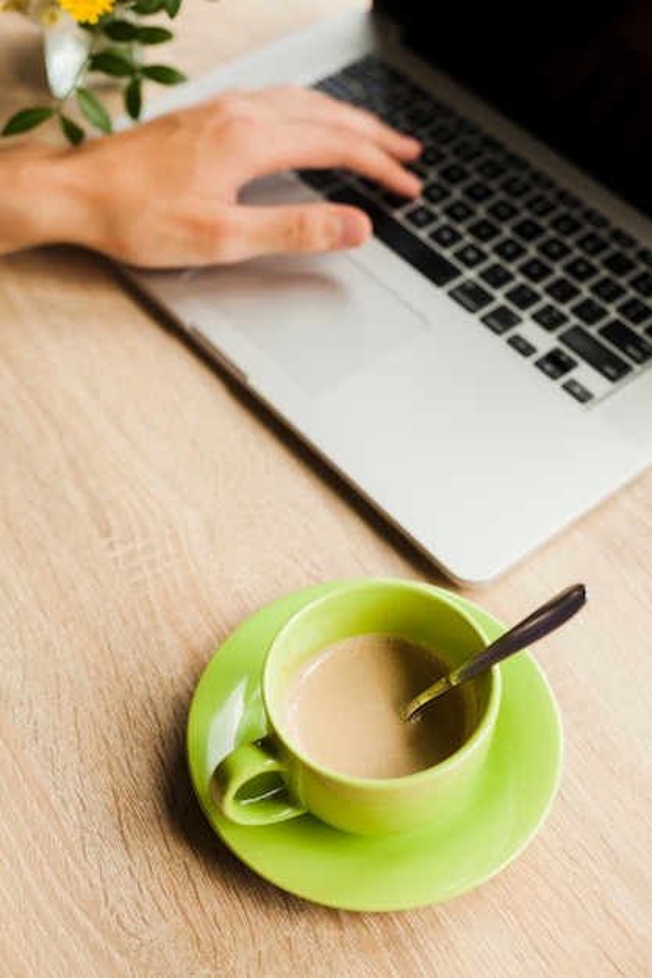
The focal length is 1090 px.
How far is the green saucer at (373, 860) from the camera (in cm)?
58.4
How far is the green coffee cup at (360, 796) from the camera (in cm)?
57.7
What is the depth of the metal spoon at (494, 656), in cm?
53.6
